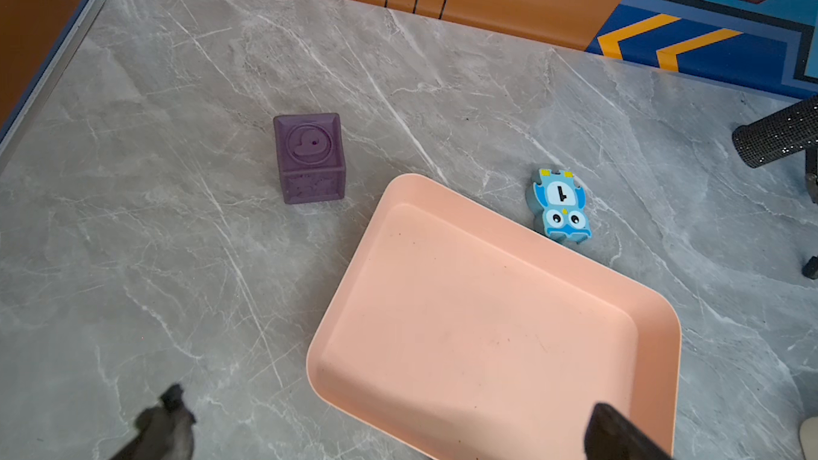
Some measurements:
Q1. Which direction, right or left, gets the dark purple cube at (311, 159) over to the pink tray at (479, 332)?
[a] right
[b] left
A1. [a] right

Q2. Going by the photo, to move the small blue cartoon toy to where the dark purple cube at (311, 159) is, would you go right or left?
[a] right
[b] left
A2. [b] left

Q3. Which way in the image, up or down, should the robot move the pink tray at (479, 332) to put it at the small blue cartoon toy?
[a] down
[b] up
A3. [b] up

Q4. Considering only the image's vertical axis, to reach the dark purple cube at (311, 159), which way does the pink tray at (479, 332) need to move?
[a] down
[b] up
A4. [b] up

